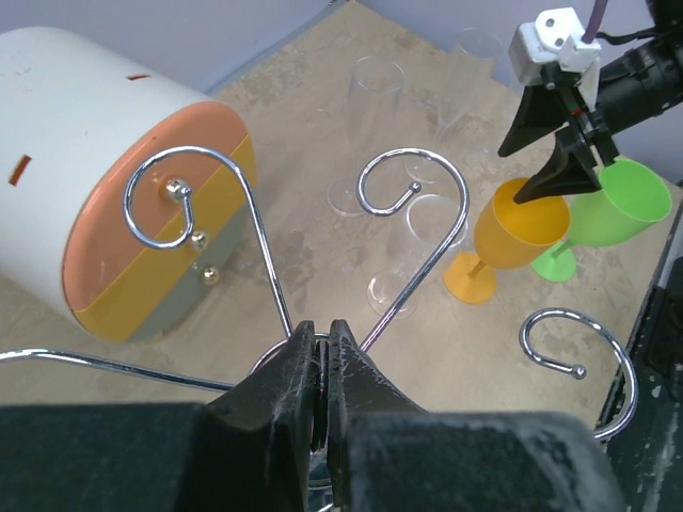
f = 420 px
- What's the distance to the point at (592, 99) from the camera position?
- Approximately 32.7 cm
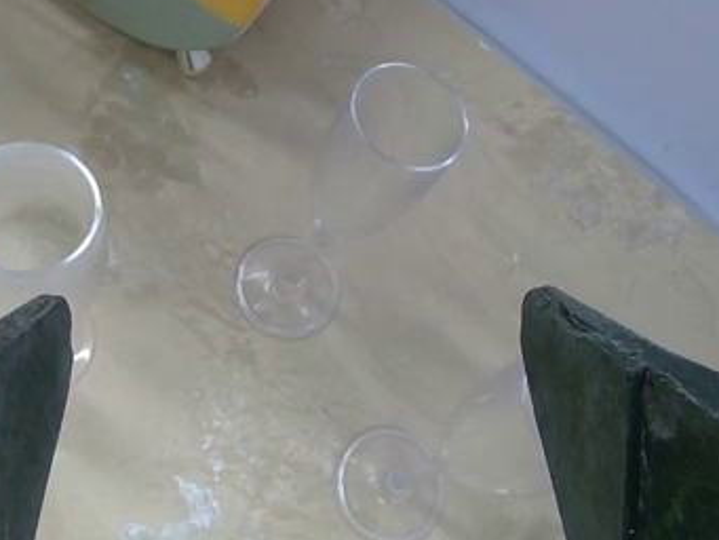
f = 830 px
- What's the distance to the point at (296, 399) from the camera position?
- Approximately 51.0 cm
